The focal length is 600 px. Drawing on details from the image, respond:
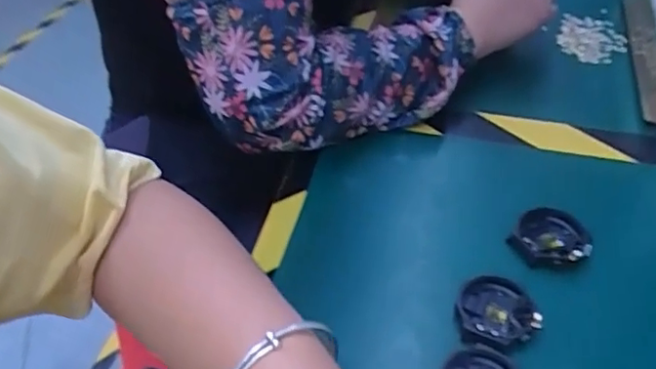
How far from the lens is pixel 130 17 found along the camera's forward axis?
525 mm

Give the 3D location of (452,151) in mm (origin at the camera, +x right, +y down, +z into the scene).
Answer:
(104, -27, 498)

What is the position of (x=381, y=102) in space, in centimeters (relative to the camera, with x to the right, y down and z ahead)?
(4.4, -6.8, 49.3)

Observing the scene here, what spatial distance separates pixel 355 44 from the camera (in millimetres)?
487

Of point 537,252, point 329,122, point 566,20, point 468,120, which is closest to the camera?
point 537,252

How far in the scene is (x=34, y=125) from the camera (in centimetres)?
30.7

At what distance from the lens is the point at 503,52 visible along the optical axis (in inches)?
22.06

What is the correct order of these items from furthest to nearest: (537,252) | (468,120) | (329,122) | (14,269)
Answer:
(468,120), (329,122), (537,252), (14,269)

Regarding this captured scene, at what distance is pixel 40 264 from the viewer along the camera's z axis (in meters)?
0.30

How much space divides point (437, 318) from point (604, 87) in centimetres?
30.9

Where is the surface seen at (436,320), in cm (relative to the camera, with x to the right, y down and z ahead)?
(6.9, 8.6, 37.8)

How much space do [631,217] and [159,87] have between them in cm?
43.0

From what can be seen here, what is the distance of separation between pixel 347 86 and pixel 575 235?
0.664 ft

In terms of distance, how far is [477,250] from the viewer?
415 mm

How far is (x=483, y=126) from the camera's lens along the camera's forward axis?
520 millimetres

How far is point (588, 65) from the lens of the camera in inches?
23.11

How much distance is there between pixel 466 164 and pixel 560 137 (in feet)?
0.31

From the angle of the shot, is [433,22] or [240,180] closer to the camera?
[433,22]

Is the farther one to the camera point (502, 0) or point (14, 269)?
point (502, 0)

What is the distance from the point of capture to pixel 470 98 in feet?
1.74

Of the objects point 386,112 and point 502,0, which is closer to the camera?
point 386,112

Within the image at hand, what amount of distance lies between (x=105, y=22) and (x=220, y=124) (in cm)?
20.1

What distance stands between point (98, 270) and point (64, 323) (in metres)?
0.93
